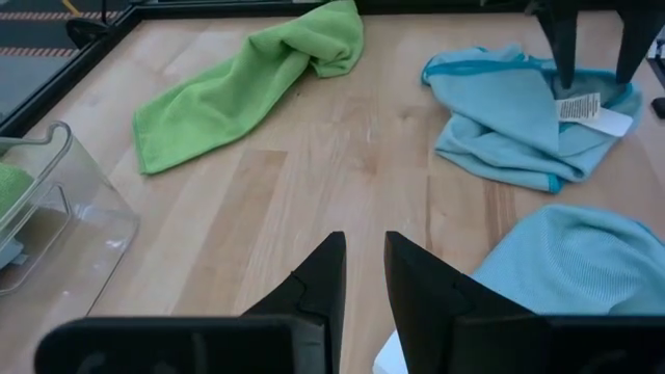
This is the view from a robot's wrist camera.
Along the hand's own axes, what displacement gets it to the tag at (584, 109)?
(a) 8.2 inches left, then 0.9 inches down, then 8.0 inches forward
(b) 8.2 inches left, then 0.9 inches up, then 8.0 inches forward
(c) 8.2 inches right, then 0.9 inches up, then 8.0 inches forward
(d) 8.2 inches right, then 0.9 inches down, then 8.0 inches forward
(c)

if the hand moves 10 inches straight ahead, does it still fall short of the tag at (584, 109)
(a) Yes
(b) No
(b)

